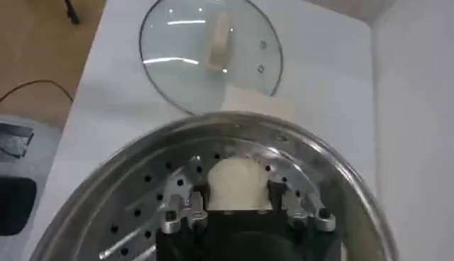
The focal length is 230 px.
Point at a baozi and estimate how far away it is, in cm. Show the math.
Position in the image: (234, 184)
Edge pixels: (209, 184), (268, 183)
Size in the image = sqrt((268 - 209)^2 + (184 - 183)^2) = 59 px
True size: about 4.8 cm
Depth = focal length * true size / size in the image = 230 * 4.8 / 59 = 18.7 cm
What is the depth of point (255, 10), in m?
0.514
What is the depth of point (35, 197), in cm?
71.8
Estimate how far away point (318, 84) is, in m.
0.504
